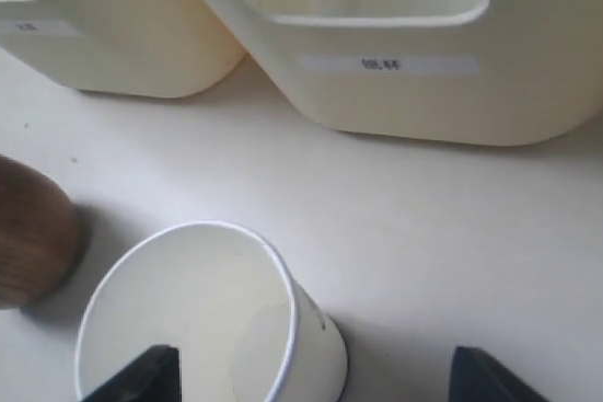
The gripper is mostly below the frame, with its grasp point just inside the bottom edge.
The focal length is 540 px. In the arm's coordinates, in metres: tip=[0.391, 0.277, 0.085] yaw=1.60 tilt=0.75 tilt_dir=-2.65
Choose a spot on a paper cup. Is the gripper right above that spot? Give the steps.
Paper cup: pixel (206, 289)
Where the gripper would land: (414, 394)
Offset right in the image ≈ -0.070 m
Offset up in the image ≈ 0.038 m
Image right, in the arm's axes = (cos(yaw), sin(yaw)) = (cos(1.60), sin(1.60)) = (-0.029, 1.000)
Image up, in the arm's axes = (-sin(yaw), cos(yaw)) = (-1.000, -0.029)
Move = offset right × image right + offset up × image up = -0.070 × (-0.029, 1.000) + 0.038 × (-1.000, -0.029) = (-0.036, -0.071) m
New position = tip + move = (0.391, 0.277) + (-0.036, -0.071) = (0.355, 0.206) m
Length of the move = √((-0.036)² + (-0.071)²) = 0.080 m
Lined up (within 0.02 m)? 0.080 ≥ 0.02, so no
